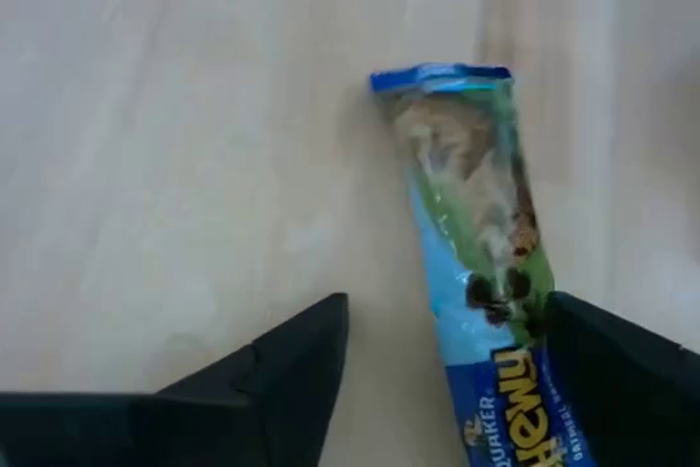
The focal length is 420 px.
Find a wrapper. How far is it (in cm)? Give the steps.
Pixel: (447, 101)
Edge pixels: (427, 281), (544, 256)
Apparent size = sqrt((544 - 427)^2 + (281 - 256)^2) = 120 px
True size ≈ 3.1 cm
Depth = focal length * true size / apparent size = 420 * 3.1 / 120 = 10.8 cm
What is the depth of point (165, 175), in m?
0.12
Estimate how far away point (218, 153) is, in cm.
12.0
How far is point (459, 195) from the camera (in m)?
0.11
